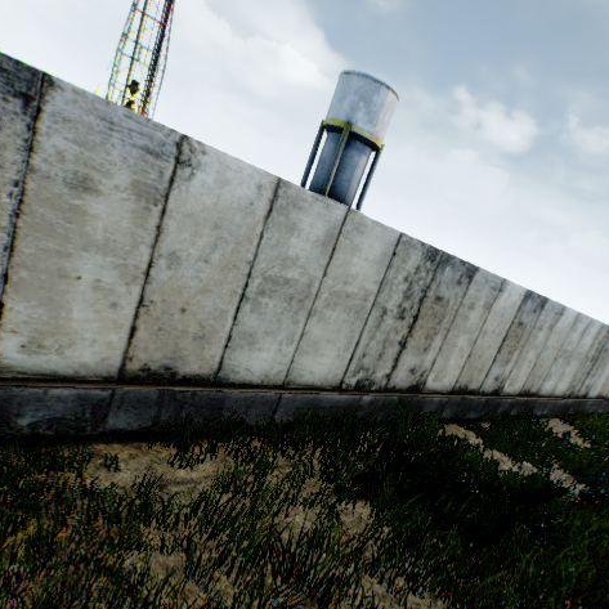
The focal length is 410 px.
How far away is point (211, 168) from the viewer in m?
4.79

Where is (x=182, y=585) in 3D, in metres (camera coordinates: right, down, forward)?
(-1.11, 2.58, 3.73)

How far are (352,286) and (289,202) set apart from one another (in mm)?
1792

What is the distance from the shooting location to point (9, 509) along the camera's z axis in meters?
3.69

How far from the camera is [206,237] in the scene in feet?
16.5

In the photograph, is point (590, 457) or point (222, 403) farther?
point (590, 457)

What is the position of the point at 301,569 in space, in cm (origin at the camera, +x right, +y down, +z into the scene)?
(-2, 269, 403)

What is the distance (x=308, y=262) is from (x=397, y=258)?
5.82ft

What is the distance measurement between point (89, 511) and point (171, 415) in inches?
67.8

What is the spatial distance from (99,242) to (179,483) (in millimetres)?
2910

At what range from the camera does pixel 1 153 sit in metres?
3.84

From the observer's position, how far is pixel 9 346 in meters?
4.37

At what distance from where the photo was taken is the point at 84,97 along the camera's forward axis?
399cm

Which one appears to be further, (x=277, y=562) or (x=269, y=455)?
(x=269, y=455)

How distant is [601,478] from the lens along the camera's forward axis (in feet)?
30.8

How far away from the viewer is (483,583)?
14.3 ft

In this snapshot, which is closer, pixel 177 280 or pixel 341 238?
pixel 177 280

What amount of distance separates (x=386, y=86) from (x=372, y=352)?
934 inches

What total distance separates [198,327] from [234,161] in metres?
2.07

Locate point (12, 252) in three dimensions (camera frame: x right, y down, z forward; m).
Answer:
(-2.72, -0.47, 4.12)

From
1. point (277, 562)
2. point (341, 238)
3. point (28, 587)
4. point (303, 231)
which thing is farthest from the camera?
point (341, 238)

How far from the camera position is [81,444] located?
512 centimetres

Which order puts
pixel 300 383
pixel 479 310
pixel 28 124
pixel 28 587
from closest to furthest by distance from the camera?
pixel 28 587 < pixel 28 124 < pixel 300 383 < pixel 479 310
